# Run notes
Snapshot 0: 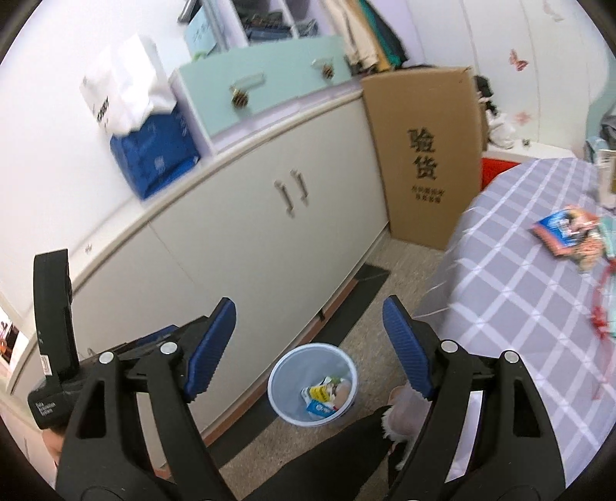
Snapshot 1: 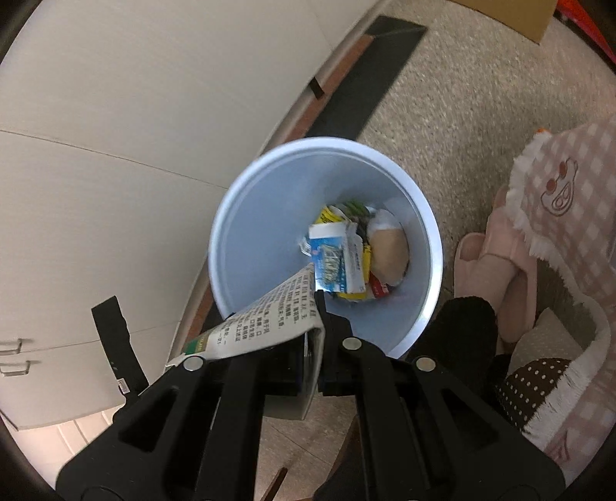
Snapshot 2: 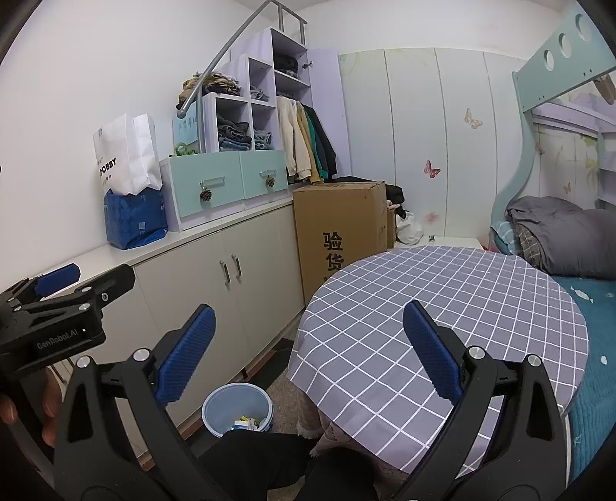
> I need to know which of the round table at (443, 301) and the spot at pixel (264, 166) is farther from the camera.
the spot at pixel (264, 166)
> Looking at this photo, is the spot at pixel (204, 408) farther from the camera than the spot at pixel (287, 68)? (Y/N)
N
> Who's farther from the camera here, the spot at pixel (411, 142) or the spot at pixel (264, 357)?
the spot at pixel (411, 142)
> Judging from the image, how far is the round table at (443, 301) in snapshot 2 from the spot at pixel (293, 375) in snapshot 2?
about 28.8 cm
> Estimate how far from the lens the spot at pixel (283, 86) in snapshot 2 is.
about 148.9 cm
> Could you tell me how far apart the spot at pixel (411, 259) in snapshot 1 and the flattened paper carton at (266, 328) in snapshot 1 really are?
about 30.5 cm
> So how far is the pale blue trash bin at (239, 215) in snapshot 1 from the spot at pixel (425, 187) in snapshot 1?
about 34.8 cm
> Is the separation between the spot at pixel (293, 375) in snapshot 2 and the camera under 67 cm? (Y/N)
Y
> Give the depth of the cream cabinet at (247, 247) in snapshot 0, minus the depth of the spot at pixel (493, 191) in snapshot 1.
27.8 cm
